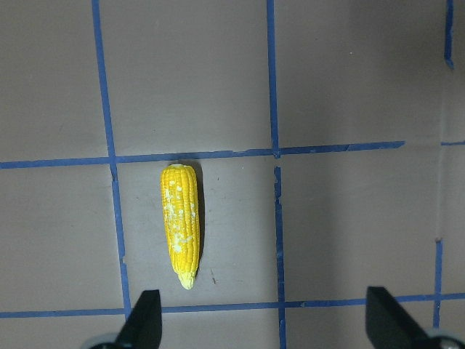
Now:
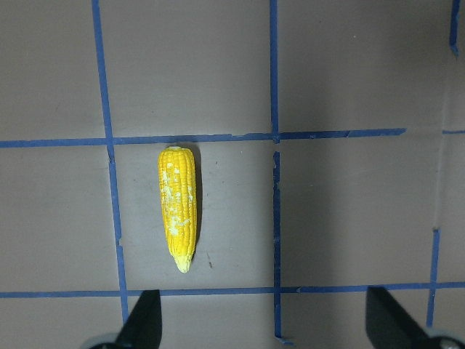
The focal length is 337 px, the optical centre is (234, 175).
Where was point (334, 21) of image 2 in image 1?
[330, 38]
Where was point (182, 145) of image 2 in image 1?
[184, 162]
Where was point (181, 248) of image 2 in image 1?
[184, 265]
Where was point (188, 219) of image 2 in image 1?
[191, 236]
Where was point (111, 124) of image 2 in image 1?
[114, 143]
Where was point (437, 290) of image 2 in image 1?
[441, 301]
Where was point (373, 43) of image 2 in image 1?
[370, 59]
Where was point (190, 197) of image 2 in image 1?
[193, 214]
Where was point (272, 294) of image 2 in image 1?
[276, 309]
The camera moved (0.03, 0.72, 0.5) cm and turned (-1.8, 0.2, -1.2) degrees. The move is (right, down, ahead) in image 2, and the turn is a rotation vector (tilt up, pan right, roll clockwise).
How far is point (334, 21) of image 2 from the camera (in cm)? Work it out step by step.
Match in image 1: (330, 38)
Lens distortion: small
With the camera's turn undone = (330, 38) rotated by (1.8, -0.2, 1.2) degrees = (333, 28)
Disparity in y = 28 − 21 = 7 px, too small to triangulate
Depth by eye ≈ 44.8 cm
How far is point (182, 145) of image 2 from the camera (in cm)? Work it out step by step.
Match in image 1: (184, 162)
Lens distortion: small
With the camera's turn undone = (184, 162) rotated by (1.8, -0.2, 1.2) degrees = (183, 150)
Disparity in y = 150 − 145 = 5 px, too small to triangulate
Depth by eye ≈ 48.0 cm
